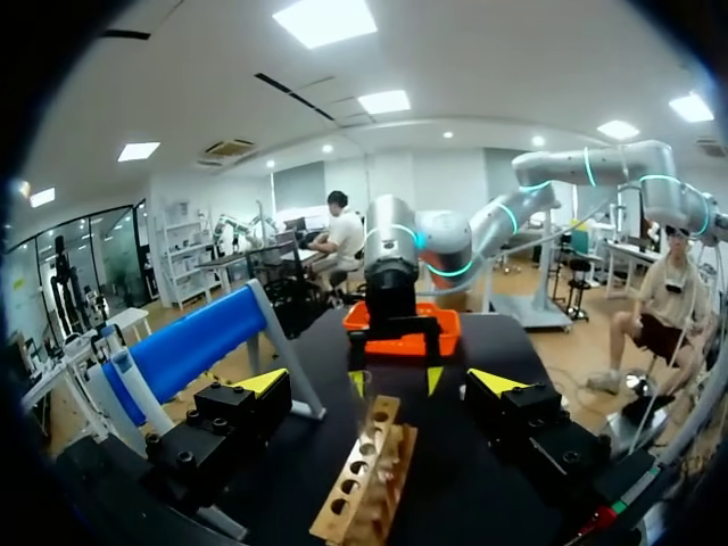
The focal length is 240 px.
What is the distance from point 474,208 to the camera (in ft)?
15.87

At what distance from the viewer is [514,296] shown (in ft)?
8.38

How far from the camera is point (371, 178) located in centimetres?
509.9

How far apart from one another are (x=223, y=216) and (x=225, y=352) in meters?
2.65

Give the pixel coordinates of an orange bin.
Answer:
(398,337)

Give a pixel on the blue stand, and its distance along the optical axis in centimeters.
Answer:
[188,347], 21.4 centimeters

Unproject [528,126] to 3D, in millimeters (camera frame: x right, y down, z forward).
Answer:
(2455, -2562, 2703)

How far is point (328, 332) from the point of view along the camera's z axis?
0.74 m

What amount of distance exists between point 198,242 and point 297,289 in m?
3.50

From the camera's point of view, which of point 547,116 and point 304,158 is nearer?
point 547,116

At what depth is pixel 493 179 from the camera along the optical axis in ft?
14.85

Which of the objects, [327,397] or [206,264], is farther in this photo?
[206,264]

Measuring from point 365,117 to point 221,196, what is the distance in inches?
138.65

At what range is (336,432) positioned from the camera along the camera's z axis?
1.217 feet

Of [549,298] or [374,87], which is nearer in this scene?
[374,87]

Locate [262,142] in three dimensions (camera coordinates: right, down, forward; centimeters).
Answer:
(-199.3, -248.4, 334.1)

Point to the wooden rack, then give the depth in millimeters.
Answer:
(370, 479), 213 millimeters

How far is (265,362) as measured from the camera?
1.86 metres

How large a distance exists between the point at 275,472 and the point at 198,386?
184.1 centimetres

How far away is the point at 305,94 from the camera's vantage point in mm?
2062
